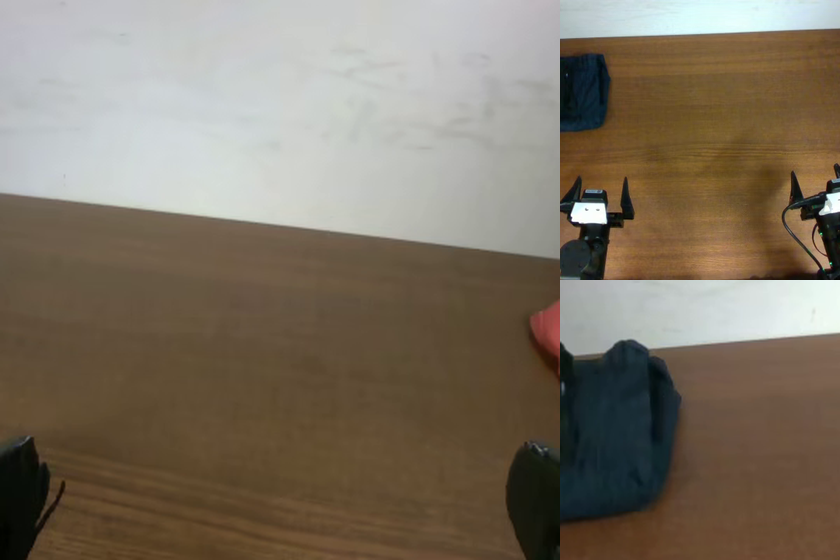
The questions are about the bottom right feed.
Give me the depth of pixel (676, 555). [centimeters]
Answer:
About 32.2 centimeters
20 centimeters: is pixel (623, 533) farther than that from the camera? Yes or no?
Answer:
Yes
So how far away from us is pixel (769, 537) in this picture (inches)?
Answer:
About 12.8 inches
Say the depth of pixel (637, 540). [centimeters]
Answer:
About 33.8 centimeters
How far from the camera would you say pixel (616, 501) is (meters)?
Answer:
About 0.342 meters
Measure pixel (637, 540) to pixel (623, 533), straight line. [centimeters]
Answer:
About 1.4 centimeters
